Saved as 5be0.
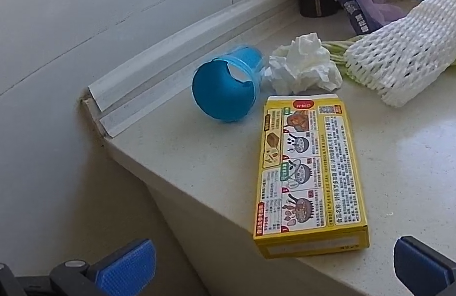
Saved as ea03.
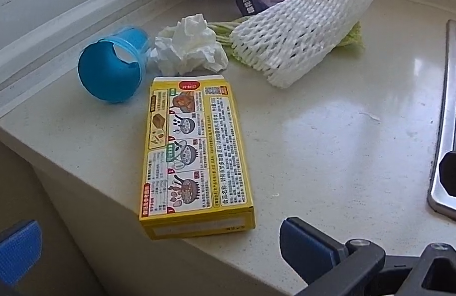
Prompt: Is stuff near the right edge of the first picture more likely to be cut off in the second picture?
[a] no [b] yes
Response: a

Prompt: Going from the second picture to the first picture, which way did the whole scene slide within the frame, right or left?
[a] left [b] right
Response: b

